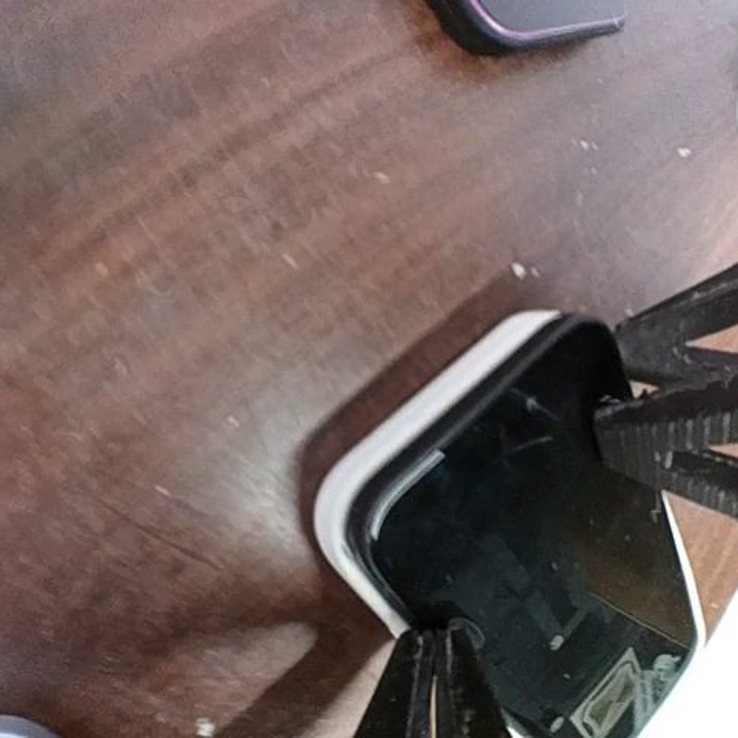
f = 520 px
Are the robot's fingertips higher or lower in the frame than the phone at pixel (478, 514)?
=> lower
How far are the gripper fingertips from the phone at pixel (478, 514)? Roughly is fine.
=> 3 cm
